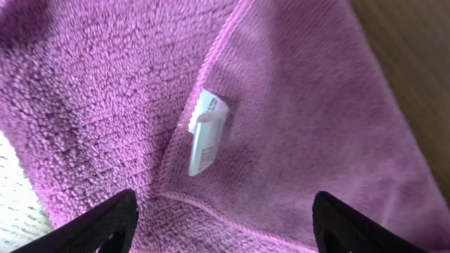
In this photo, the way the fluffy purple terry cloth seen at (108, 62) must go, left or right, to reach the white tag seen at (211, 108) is right.
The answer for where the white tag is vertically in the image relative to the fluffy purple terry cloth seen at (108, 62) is down.
